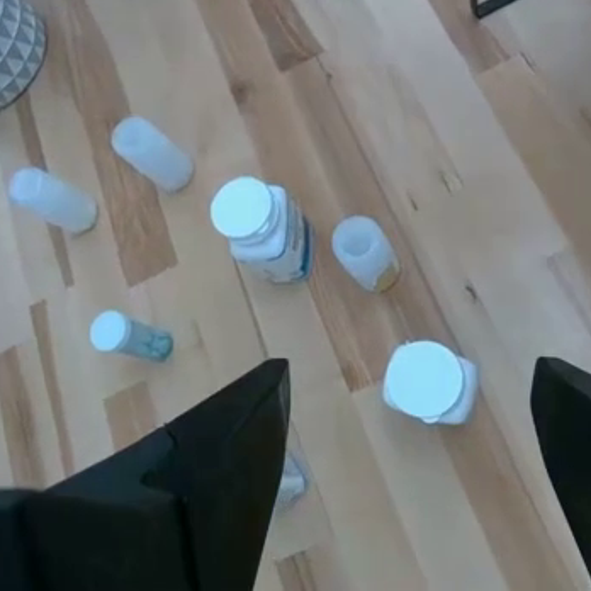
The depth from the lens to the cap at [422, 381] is 0.28 m.
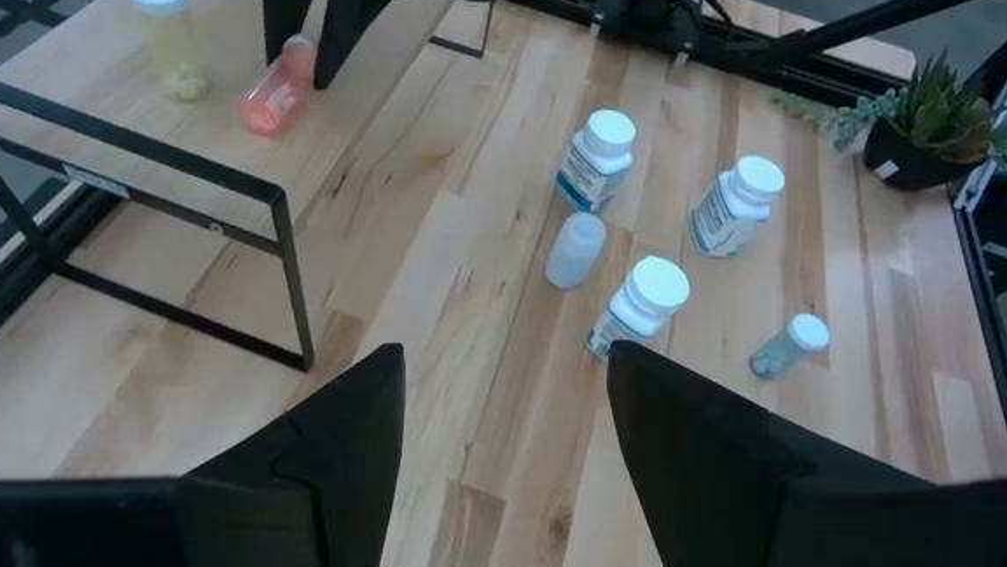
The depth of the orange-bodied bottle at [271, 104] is 0.31 m.
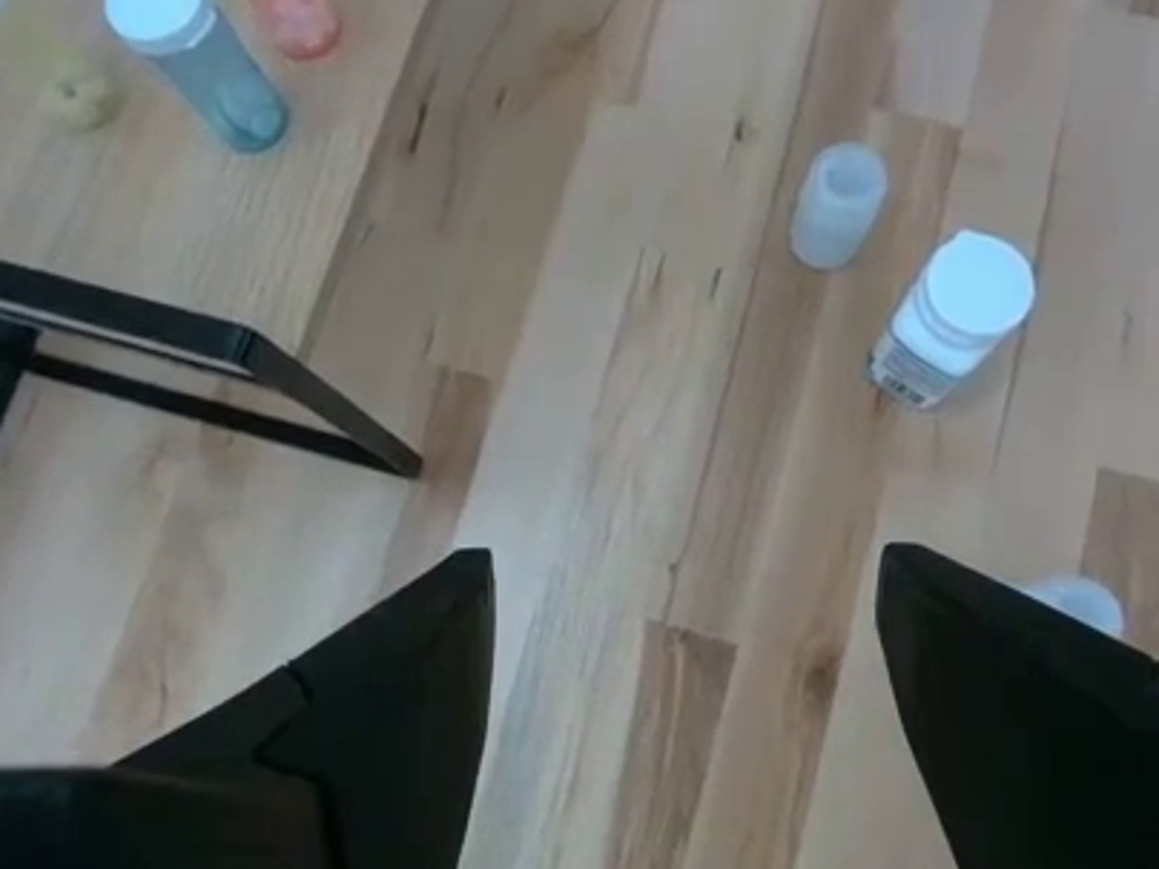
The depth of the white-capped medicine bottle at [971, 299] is 0.34 m.
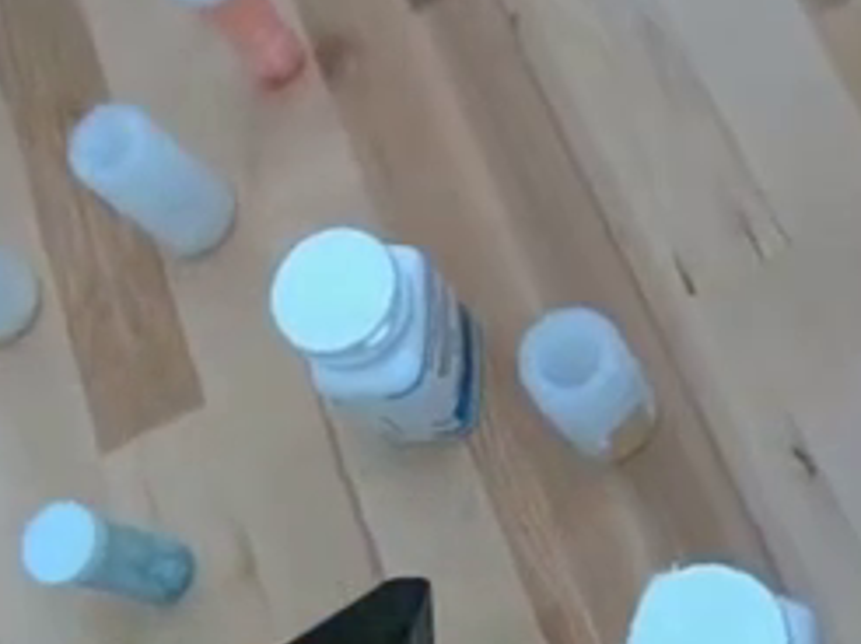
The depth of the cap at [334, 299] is 0.33 m.
